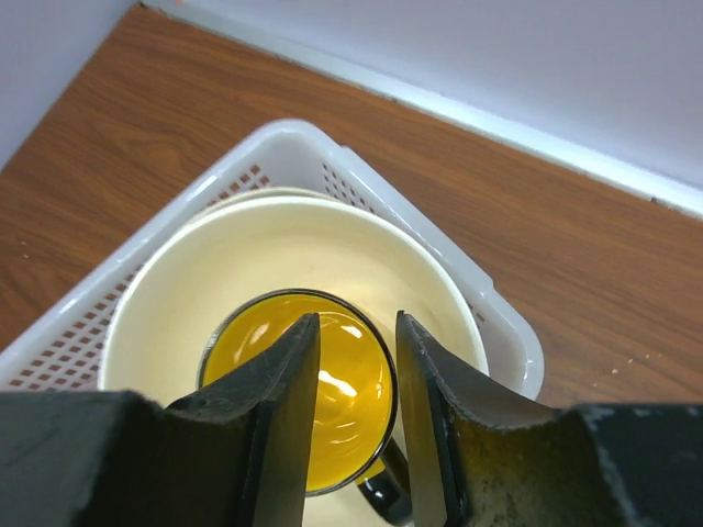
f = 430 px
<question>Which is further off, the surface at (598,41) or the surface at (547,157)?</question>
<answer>the surface at (547,157)</answer>
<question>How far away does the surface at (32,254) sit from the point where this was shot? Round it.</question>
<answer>approximately 47 cm</answer>
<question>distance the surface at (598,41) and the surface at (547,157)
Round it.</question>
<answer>approximately 11 cm</answer>
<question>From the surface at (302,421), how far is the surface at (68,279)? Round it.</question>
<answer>approximately 45 cm</answer>
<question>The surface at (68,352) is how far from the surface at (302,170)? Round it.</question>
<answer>approximately 23 cm</answer>
